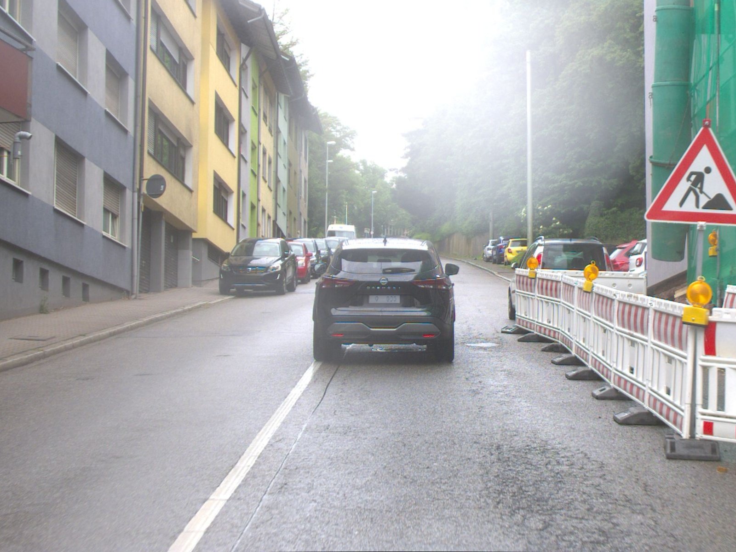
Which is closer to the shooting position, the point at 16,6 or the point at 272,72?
the point at 16,6

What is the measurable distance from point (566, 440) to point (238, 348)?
11279 mm

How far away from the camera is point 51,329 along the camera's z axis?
25560 mm

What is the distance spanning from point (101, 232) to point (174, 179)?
5.64m

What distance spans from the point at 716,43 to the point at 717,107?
0.93 m

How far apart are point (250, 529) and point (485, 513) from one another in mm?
1484

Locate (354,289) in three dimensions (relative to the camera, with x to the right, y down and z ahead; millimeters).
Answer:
(-160, 164, 19350)

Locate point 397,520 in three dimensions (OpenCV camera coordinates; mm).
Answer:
(167, 1392, 9038)

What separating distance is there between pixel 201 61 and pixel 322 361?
3084cm

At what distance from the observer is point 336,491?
10.0 meters

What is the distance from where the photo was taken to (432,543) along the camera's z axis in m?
8.30

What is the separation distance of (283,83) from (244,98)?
57.3 feet

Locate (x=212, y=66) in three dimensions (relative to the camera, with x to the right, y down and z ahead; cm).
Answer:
(-497, -664, 5042)

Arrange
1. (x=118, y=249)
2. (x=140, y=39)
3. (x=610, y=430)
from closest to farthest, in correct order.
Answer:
(x=610, y=430) → (x=118, y=249) → (x=140, y=39)

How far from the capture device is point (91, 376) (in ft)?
60.4

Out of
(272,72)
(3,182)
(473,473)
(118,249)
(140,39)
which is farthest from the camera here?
(272,72)

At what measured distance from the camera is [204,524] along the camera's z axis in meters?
8.82

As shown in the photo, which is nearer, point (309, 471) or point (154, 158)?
point (309, 471)

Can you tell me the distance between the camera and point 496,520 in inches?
357

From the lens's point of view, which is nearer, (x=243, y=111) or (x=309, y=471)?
(x=309, y=471)

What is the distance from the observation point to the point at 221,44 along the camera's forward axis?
5318 centimetres

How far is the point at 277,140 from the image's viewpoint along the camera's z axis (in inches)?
2908

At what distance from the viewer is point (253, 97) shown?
61.3 m
